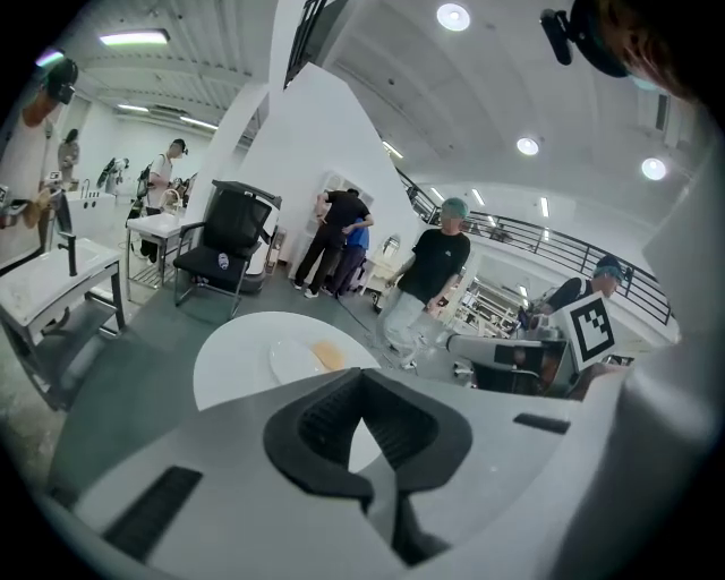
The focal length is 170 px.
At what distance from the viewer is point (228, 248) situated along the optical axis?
4.003ft

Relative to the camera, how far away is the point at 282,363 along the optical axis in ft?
1.25

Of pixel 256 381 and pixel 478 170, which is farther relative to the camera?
pixel 478 170

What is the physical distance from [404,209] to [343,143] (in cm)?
187.2

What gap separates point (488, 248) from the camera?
13.036ft

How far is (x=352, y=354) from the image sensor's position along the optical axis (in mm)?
549

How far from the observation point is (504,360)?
13.3 cm

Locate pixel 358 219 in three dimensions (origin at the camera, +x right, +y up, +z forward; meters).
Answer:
(-0.020, 0.880, 2.151)

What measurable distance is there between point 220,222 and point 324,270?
4.460 ft

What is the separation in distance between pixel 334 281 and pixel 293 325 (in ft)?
7.04

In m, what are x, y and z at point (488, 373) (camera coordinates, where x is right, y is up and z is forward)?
(0.140, -0.095, 0.148)

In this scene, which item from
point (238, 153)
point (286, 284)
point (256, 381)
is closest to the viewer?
point (256, 381)

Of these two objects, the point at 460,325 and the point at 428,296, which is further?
the point at 460,325

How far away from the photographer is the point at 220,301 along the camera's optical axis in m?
1.32

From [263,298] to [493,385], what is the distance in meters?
2.02

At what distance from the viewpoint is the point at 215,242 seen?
1.16 m

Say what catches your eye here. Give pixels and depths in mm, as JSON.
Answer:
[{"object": "plate", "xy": [297, 360], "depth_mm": 410}]

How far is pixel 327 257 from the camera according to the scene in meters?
2.21
